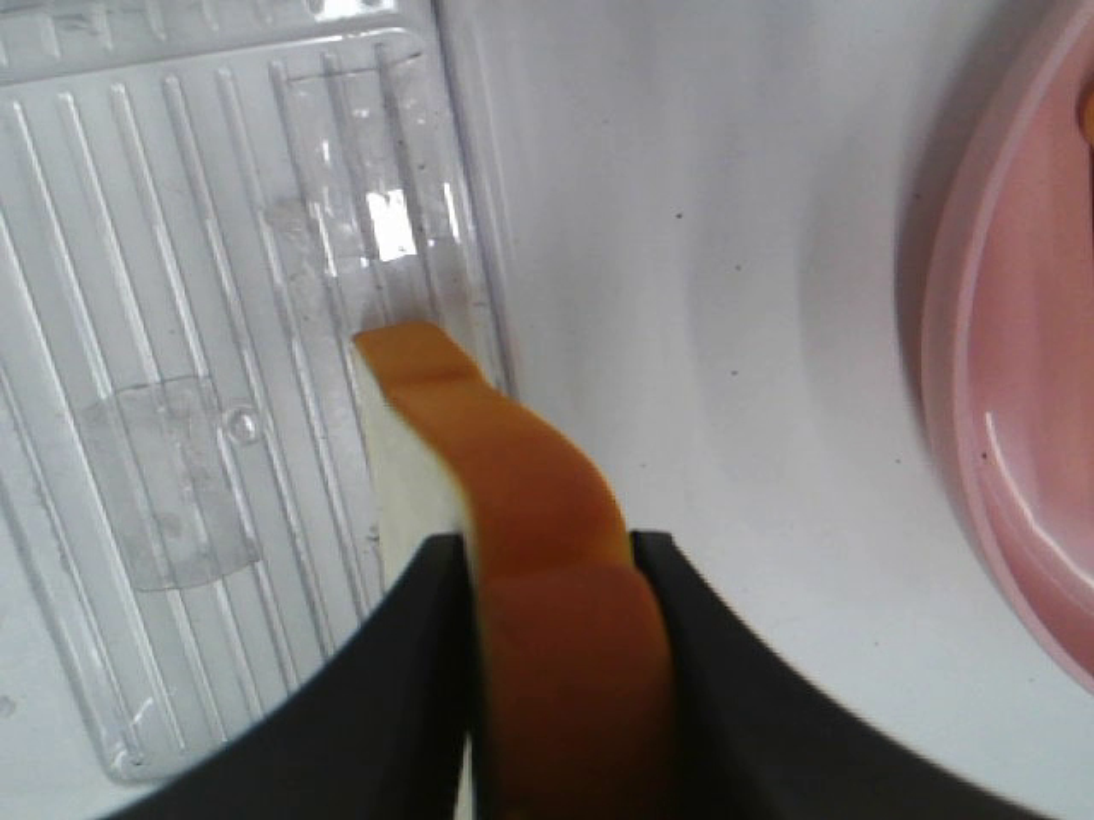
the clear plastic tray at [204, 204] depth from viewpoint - 184 millimetres
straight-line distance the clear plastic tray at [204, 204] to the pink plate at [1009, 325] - 183 millimetres
